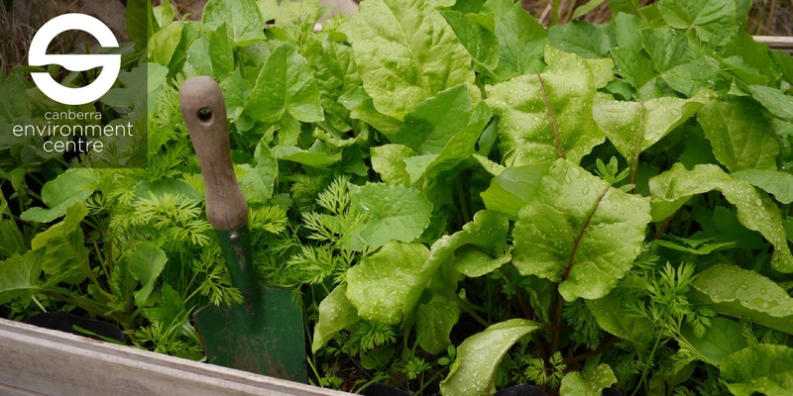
Jaw opening for the green metal trowel blade at [256, 335]? I need it in inches. Leave out the unit.
3.7
Could you tell me whether the large green chard leaf at [579, 232] would fit into a gap 7.5in wide?
Yep
Say the depth of the trowel wooden handle at [213, 151]. I need it in inches. Leave out the unit.
31.8
